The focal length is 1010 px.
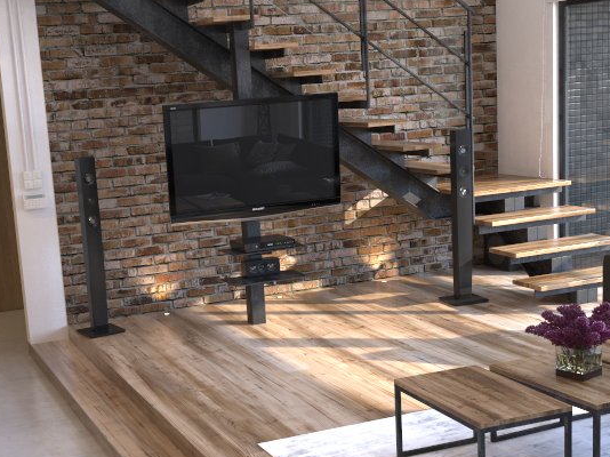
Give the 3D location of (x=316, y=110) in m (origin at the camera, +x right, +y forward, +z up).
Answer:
(0.07, 6.71, 0.77)

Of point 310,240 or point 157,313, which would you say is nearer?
point 157,313

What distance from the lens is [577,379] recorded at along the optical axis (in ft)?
13.7

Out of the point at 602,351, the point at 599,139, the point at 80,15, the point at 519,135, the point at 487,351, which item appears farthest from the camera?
the point at 519,135

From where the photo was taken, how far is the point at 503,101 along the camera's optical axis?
8.37 meters

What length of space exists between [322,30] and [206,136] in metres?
1.04

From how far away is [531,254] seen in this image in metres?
6.99

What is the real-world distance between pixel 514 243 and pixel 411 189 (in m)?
0.86

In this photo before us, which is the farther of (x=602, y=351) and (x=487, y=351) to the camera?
(x=487, y=351)

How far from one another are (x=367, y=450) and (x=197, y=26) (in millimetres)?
3406

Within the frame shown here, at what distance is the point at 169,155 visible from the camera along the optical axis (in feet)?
20.7

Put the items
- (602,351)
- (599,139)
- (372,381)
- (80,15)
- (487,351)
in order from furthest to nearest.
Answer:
(599,139) > (80,15) > (487,351) > (372,381) > (602,351)

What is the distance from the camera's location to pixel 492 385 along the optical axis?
416 cm

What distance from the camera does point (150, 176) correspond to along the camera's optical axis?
7268 millimetres

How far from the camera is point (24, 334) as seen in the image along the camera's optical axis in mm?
7778

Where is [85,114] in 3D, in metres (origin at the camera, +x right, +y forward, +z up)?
(-1.53, 7.02, 0.79)

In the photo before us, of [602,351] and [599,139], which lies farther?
[599,139]

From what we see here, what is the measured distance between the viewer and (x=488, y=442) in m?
4.48

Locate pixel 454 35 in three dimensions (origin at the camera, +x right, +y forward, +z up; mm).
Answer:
(1005, 7077, 1303)

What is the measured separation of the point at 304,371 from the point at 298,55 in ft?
9.39

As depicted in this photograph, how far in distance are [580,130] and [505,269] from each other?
1256mm

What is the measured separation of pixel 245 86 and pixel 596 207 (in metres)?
2.80

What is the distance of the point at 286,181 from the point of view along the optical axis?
263 inches
